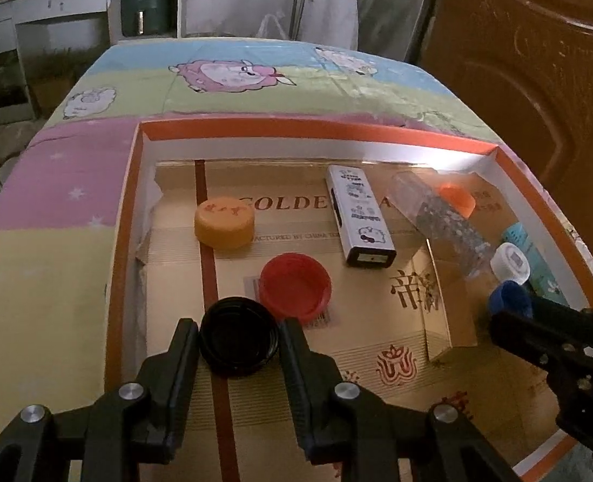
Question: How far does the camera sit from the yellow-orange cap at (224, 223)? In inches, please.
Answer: About 6 inches.

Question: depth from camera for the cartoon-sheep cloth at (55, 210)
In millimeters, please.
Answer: About 155 millimeters.

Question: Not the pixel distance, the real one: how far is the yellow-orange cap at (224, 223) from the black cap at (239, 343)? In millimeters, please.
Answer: About 58 millimeters.

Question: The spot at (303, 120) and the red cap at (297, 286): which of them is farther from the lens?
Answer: The spot at (303, 120).

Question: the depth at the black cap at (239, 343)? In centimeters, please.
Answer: About 12 centimeters.

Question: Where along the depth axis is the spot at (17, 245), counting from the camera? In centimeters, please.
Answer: About 13 centimeters.

